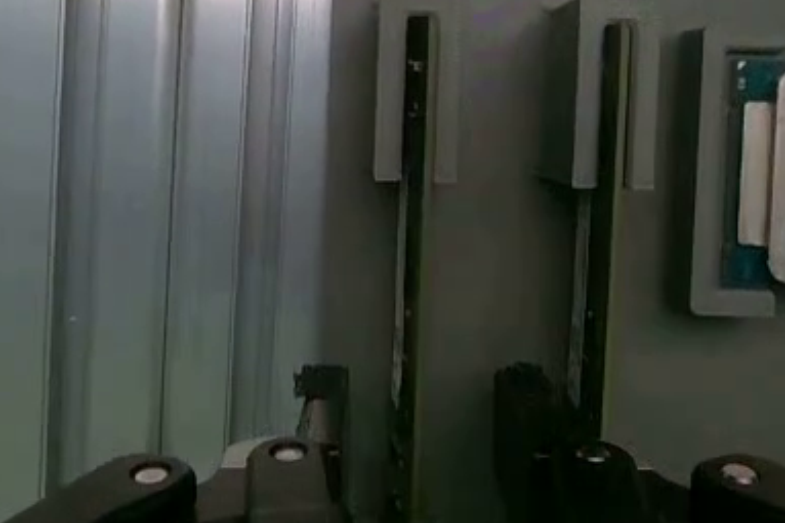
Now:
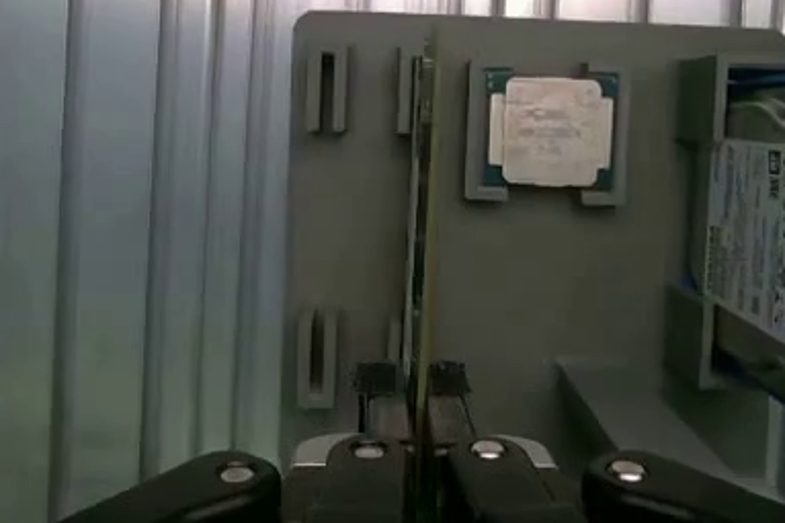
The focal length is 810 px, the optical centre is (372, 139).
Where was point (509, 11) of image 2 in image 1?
out of view
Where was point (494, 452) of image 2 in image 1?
on the gripper
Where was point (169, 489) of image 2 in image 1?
on the gripper
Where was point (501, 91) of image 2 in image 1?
[765, 96]
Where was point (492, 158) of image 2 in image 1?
[746, 232]
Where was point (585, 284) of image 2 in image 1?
out of view
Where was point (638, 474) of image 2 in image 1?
on the gripper
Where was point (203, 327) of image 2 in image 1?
out of view
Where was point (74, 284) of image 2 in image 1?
out of view
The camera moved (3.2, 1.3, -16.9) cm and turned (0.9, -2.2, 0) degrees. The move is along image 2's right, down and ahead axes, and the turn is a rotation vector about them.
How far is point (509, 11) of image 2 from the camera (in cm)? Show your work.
Same point in image 1: out of view, so can't triangulate
Estimated depth ≈ 34.1 cm
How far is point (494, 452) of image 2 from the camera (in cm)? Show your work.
Same point in image 1: it moves with the camera, so can't triangulate
Estimated depth ≈ 11.2 cm
